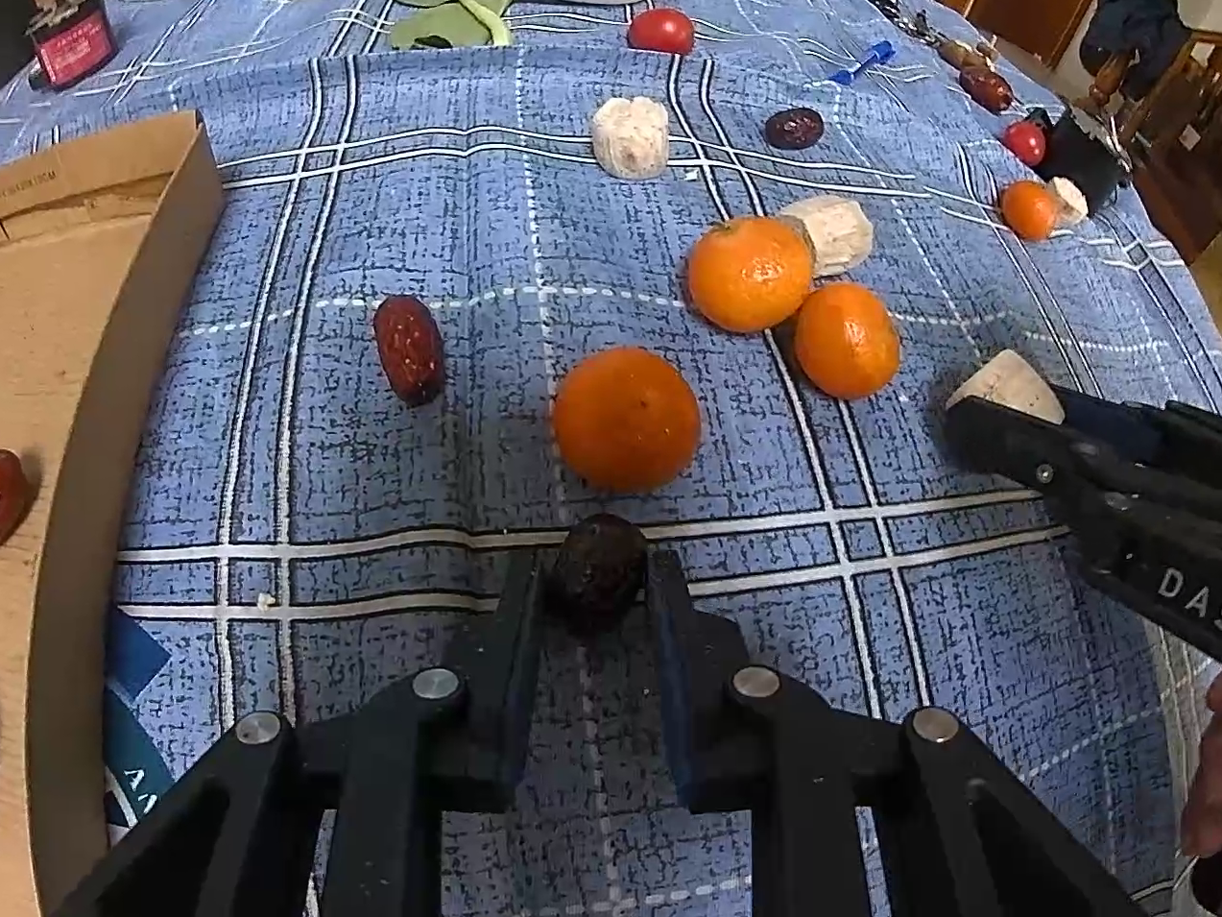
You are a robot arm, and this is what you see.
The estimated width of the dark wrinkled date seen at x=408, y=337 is 0.6 inches.
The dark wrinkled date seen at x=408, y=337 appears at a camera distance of 5.5 inches.
